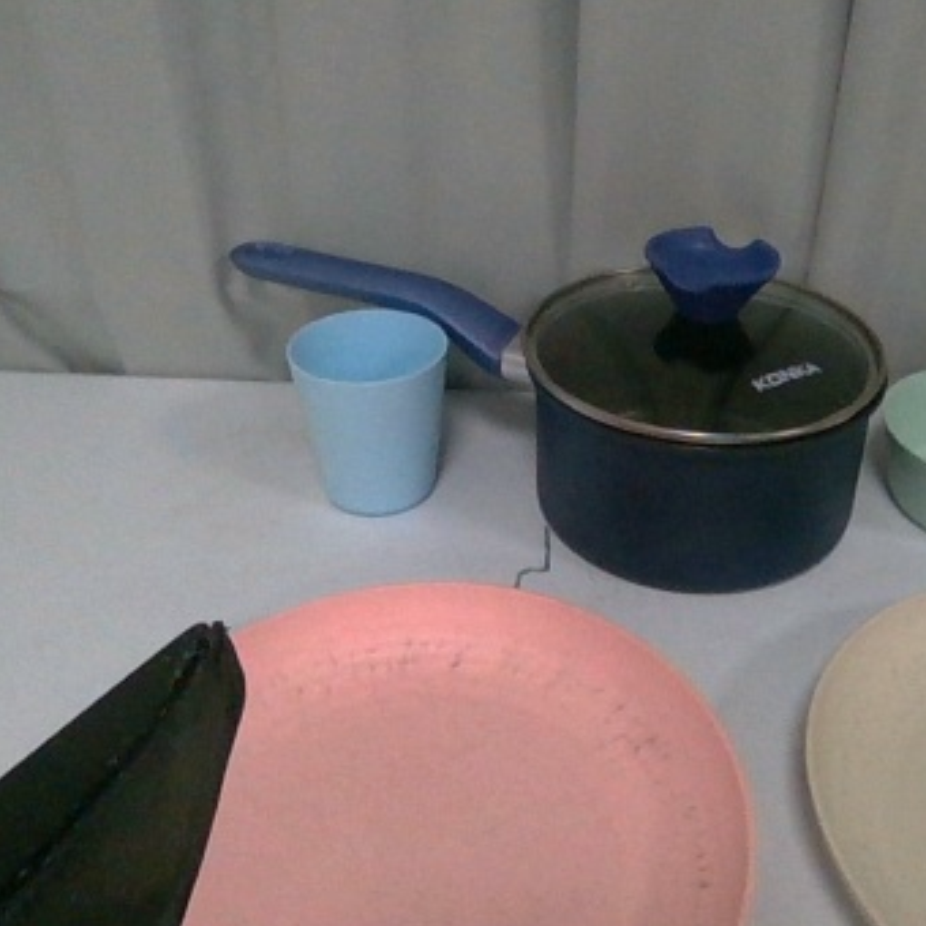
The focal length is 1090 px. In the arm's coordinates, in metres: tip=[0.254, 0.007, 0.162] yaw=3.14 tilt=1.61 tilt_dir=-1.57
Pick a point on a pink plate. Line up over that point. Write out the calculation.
Pink plate: at (456, 812)
Going straight down, the gripper lands: below the image
Error right in the image ≈ -0.036 m
Error up in the image ≈ 0.198 m
Image right, in the arm's axes = (cos(yaw), sin(yaw)) = (cos(3.14), sin(3.14)) = (-1.000, 0.002)
Image up, in the arm's axes = (-sin(yaw), cos(yaw)) = (-0.002, -1.000)
Move = error right × image right + error up × image up = -0.036 × (-1.000, 0.002) + 0.198 × (-0.002, -1.000) = (0.036, -0.198) m
New position = tip + move = (0.254, 0.007) + (0.036, -0.198) = (0.290, -0.191) m
Distance to move = √(0.036² + (-0.198)²) = 0.201 m
Lined up already (within 0.02 m)? 0.201 ≥ 0.02, so no
